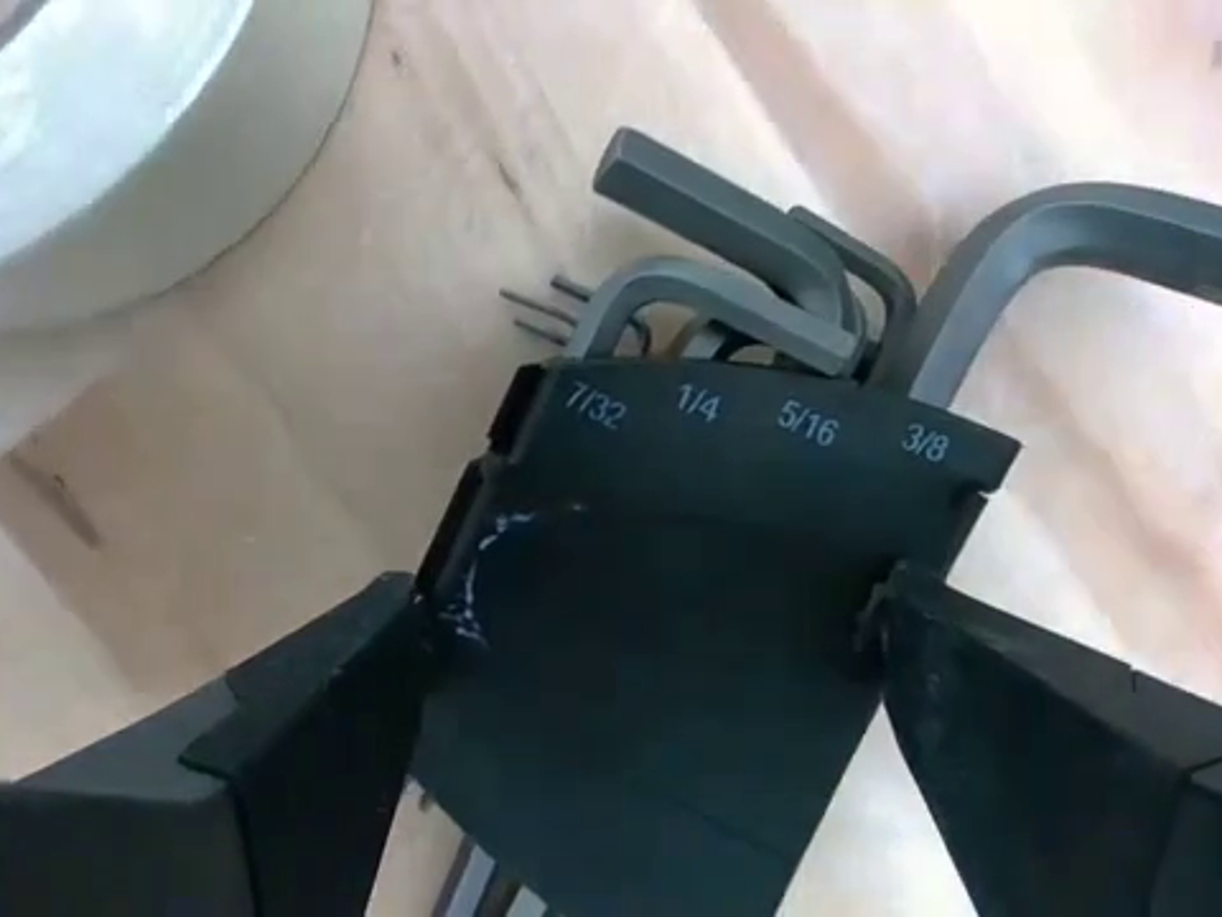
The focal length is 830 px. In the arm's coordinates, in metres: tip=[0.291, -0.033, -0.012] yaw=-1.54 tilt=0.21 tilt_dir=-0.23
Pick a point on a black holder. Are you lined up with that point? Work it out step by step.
Black holder: pixel (709, 587)
Spot straight below the gripper: (662, 609)
Error right in the image ~ 0.004 m
Error up in the image ~ 0.007 m
Image right, in the arm's axes = (cos(yaw), sin(yaw)) = (cos(-1.54), sin(-1.54)) = (0.031, -1.000)
Image up, in the arm's axes = (-sin(yaw), cos(yaw)) = (1.000, 0.031)
Move = error right * image right + error up * image up = 0.004 * (0.031, -1.000) + 0.007 * (1.000, 0.031) = (0.007, -0.004) m
New position = tip + move = (0.291, -0.033) + (0.007, -0.004) = (0.298, -0.037) m
Distance to move = sqrt(0.007**2 + (-0.004)**2) = 0.008 m
Lined up (within 0.02 m)? 0.008 < 0.02, so yes
